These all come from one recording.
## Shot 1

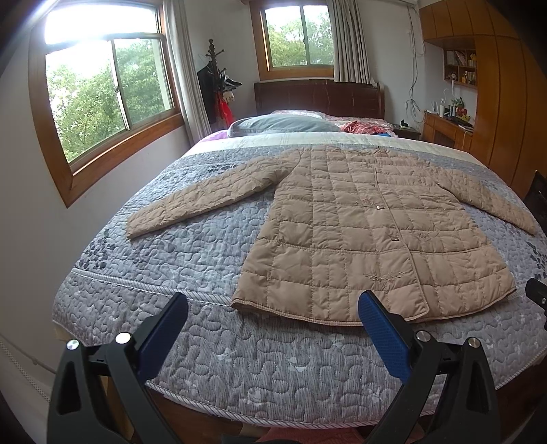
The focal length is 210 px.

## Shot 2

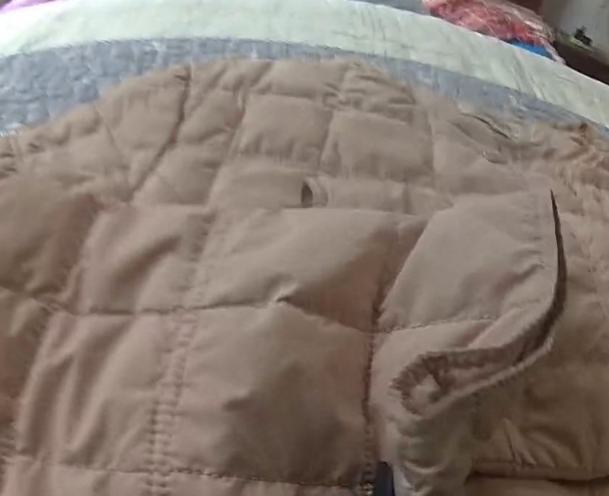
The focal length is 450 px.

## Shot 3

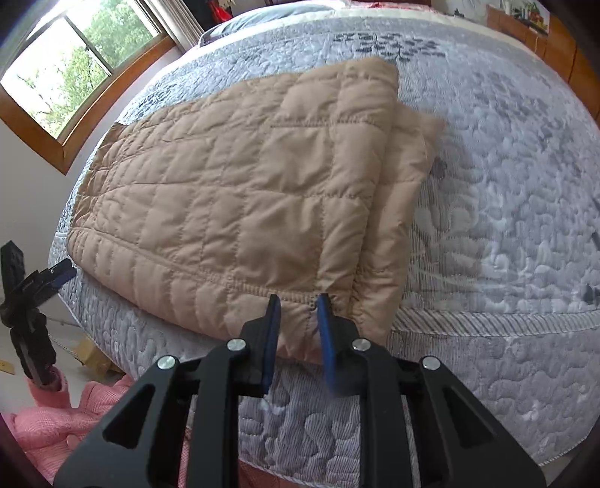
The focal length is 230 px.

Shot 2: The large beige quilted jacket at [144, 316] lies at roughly 5 inches from the camera.
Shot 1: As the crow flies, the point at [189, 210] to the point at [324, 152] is 16 inches.
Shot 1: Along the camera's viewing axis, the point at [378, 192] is 16 inches out.
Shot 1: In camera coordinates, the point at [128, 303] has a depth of 11 inches.
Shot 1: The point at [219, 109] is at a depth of 81 inches.
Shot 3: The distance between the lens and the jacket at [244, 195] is 6 inches.
